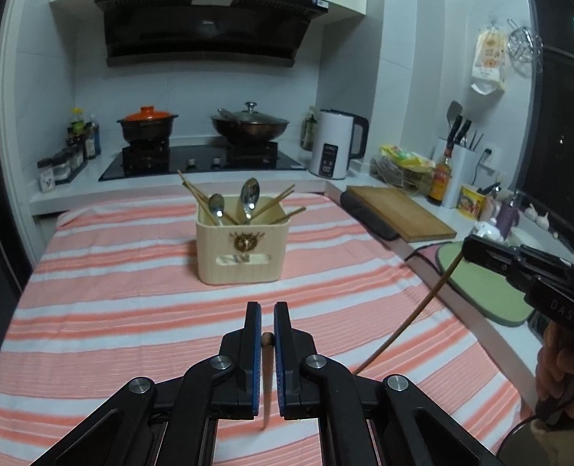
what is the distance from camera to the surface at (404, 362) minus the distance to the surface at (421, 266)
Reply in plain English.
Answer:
Roughly -0.178 metres.
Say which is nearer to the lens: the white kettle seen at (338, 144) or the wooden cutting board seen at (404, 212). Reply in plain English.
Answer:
The wooden cutting board is closer to the camera.
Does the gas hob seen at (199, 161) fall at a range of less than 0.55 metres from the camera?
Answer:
No.
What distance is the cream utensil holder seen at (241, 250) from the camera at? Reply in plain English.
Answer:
0.440 metres from the camera.
